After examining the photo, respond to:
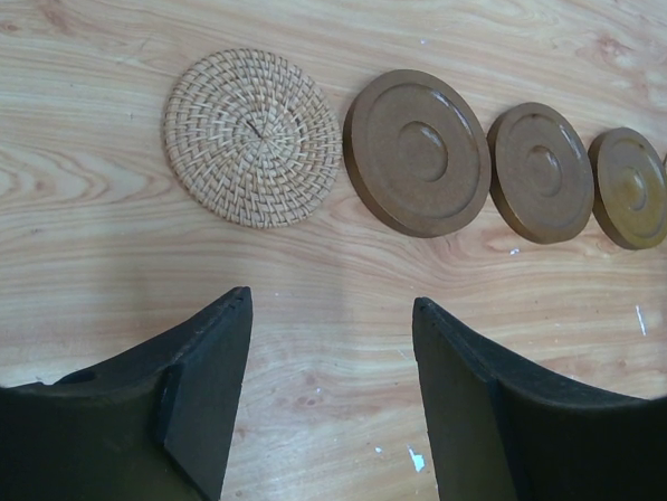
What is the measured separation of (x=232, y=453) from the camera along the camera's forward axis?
8.31 inches

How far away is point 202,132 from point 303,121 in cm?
5.7

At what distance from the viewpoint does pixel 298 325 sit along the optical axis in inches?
9.26

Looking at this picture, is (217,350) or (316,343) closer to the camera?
(217,350)

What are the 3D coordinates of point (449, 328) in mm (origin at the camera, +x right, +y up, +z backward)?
(29, -19, -110)

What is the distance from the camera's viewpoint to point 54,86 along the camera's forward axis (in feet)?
0.653

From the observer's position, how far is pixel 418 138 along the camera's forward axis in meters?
0.282

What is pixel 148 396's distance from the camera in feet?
0.221

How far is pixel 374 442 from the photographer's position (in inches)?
9.65

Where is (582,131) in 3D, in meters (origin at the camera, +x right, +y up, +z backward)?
(0.216, 0.103, -0.373)

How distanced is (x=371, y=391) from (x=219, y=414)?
0.153m

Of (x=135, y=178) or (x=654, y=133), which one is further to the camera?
(x=654, y=133)

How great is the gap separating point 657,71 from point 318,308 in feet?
1.490

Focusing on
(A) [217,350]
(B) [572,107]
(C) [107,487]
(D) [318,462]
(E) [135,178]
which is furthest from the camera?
(B) [572,107]

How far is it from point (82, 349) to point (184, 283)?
0.171ft

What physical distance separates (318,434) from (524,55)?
32.8 centimetres

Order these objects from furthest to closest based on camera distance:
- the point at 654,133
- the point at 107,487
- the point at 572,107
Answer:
the point at 654,133, the point at 572,107, the point at 107,487

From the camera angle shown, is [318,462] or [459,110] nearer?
[318,462]

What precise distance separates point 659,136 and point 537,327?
0.269 meters

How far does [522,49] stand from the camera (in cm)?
35.3

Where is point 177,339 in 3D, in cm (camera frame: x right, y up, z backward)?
(-3.5, -2.0, -9.8)

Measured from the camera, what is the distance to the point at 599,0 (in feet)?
1.361

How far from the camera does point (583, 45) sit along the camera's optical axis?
15.46 inches
